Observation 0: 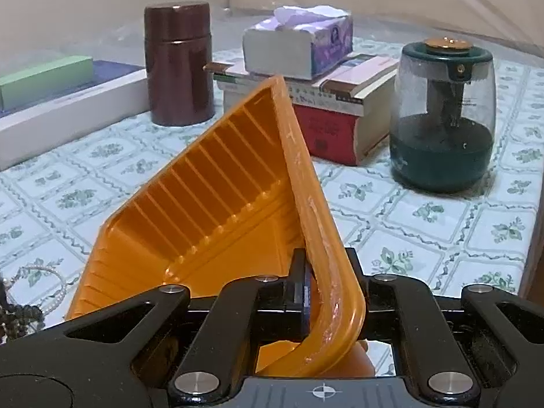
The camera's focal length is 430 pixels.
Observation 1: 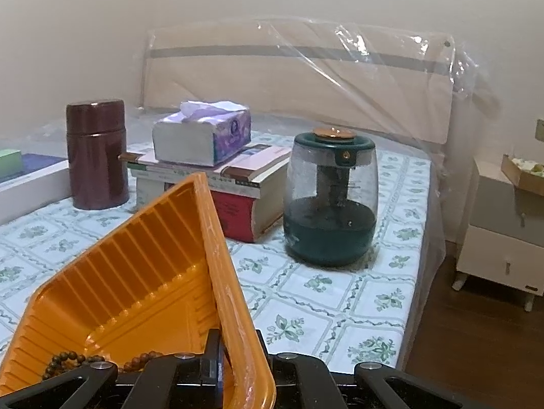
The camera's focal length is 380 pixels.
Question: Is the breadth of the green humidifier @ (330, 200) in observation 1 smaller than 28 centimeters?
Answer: Yes.

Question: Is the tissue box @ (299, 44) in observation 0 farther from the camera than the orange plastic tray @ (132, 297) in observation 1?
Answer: Yes.

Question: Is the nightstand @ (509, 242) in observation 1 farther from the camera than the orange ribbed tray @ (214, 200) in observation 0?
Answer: Yes.

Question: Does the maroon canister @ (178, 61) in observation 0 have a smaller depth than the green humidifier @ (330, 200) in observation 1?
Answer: No.

